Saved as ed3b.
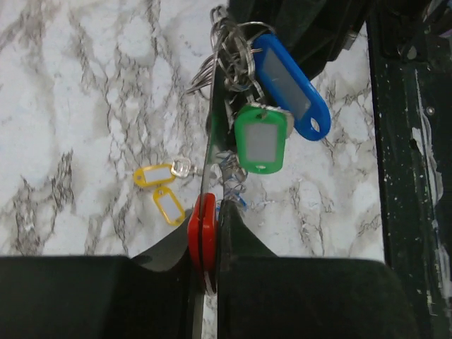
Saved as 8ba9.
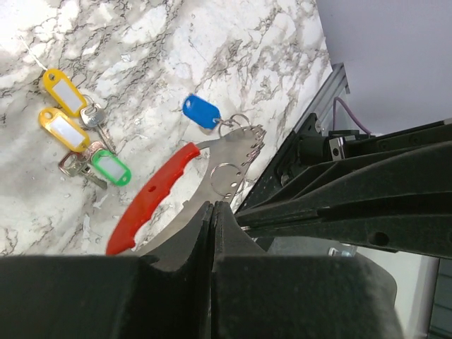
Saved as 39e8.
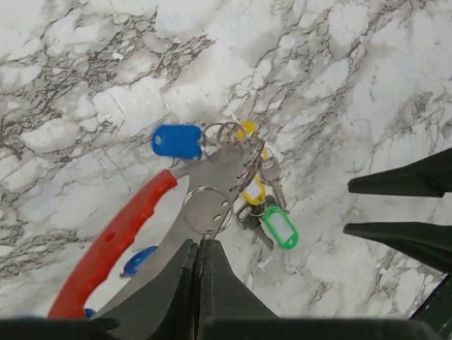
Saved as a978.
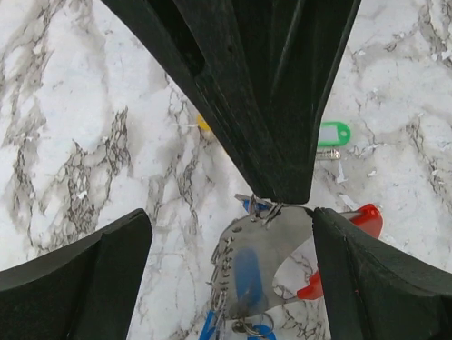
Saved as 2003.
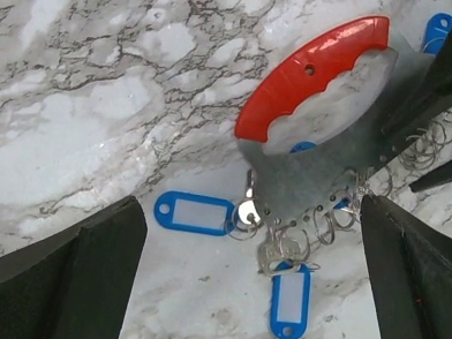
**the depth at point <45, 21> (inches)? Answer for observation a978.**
16.2

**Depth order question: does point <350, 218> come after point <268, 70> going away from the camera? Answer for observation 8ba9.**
No

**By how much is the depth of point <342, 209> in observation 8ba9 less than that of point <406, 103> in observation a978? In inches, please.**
6.2

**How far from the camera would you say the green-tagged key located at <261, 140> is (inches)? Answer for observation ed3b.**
4.6

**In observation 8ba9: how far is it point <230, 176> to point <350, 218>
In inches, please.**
3.2

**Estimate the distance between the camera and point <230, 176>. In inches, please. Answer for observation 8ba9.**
7.5

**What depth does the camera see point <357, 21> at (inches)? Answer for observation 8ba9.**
24.7

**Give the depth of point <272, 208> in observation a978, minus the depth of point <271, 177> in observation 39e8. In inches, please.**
-9.6

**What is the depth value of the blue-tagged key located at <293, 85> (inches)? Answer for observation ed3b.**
4.2

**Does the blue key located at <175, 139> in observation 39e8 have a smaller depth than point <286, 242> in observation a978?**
No

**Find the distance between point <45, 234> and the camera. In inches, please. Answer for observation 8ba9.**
10.0

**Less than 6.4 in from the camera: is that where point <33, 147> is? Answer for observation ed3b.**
No

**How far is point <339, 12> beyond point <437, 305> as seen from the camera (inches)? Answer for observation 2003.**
7.5

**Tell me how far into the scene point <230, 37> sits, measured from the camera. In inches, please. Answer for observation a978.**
3.2

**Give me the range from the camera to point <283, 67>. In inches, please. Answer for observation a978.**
3.9

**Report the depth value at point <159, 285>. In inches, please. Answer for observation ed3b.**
1.7

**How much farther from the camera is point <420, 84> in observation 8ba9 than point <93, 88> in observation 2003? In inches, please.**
15.4

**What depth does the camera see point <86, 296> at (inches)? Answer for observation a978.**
3.6

